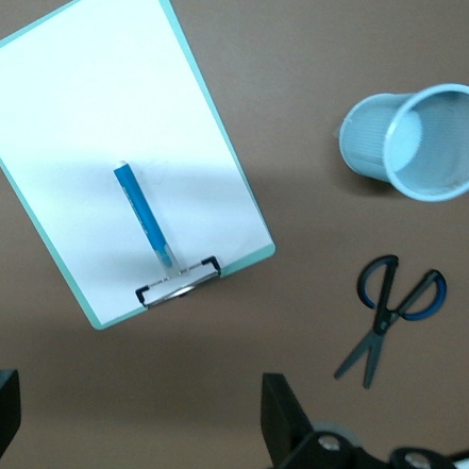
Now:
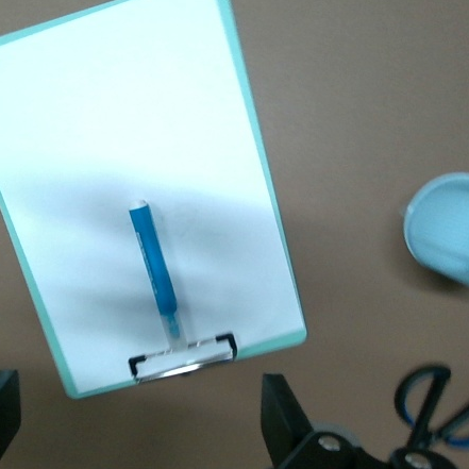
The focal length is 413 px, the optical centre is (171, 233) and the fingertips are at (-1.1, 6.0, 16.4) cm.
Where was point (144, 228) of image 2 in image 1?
[128, 183]
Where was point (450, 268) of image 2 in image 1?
[375, 171]
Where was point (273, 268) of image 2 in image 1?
[239, 199]
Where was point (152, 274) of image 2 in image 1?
[141, 218]
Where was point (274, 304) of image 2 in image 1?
[245, 227]
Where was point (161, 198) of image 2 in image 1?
[137, 157]
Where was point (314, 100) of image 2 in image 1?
[247, 54]
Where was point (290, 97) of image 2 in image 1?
[227, 55]
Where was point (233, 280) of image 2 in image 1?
[207, 213]
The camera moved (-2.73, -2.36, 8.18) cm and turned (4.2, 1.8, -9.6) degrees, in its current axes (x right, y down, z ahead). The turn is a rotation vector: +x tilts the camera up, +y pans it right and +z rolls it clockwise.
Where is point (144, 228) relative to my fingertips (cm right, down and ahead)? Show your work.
Match in image 1: (128, 183)
Lens distortion: small
Corrected for the turn = (128, 183) rotated by (-4.2, -1.8, 9.6) degrees = (122, 206)
Shift in x = 122 − 144 = -22 px
Pixels from centre = 122 − 171 = -49 px
Depth = (focal length × move right − pixels from centre × move ahead) ÷ shift = (413 × (-2.73) − (-49) × 8.18) ÷ (-22) = (-1127.49 − (-400.82)) ÷ (-22) = -726.67 ÷ (-22) = 33.0 cm
Right of the camera = (x − centre x) × depth ÷ focal length = (144 − 171) × 33.0 ÷ 413 = -2.2 cm
Down from the camera = (y − centre y) × depth ÷ focal length = (228 − 233) × 33.0 ÷ 413 = -0.4 cm
Offset = (right, down, depth) − fingertips = (-2.2, -0.4, 33.0) − (-1.1, 6.0, 16.4) = (-1.1, -6.4, 16.6) cm
Between the fingers? no
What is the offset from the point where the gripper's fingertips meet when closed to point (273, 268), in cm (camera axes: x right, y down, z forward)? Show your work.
Match in image 1: (239, 199)
Lens distortion: small
Corrected for the turn = (239, 199) rotated by (-4.2, -1.8, 9.6) degrees = (228, 240)
Shift in x = 228 − 273 = -45 px
Pixels from centre = 228 − 171 = 57 px
Depth = (focal length × move right − pixels from centre × move ahead) ÷ shift = (413 × (-2.73) − 57 × 8.18) ÷ (-45) = (-1127.49 − 466.26) ÷ (-45) = -1593.75 ÷ (-45) = 35.4 cm
Right of the camera = (x − centre x) × depth ÷ focal length = (273 − 171) × 35.4 ÷ 413 = 8.7 cm
Down from the camera = (y − centre y) × depth ÷ focal length = (268 − 233) × 35.4 ÷ 413 = 3.0 cm
Offset = (right, down, depth) − fingertips = (8.7, 3.0, 35.4) − (-1.1, 6.0, 16.4) = (9.8, -3.0, 19.0) cm
Between the fingers? no
